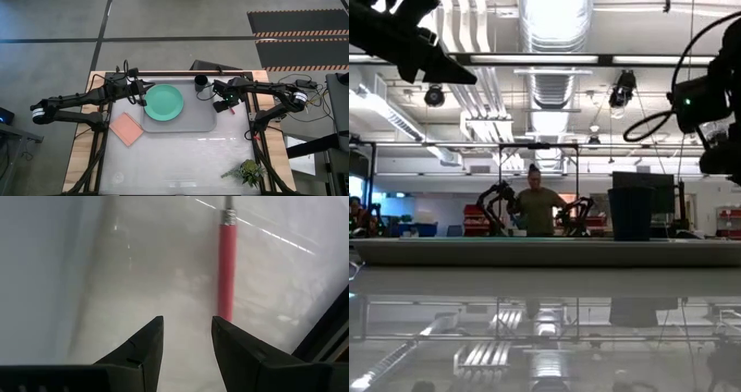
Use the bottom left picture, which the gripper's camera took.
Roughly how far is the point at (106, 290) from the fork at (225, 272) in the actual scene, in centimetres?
8.4 centimetres

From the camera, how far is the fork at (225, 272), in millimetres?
128 millimetres

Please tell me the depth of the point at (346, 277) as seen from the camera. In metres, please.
0.132 metres

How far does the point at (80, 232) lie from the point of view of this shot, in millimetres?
116 millimetres

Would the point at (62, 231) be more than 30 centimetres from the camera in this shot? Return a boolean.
false

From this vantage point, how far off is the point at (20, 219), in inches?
4.4 inches

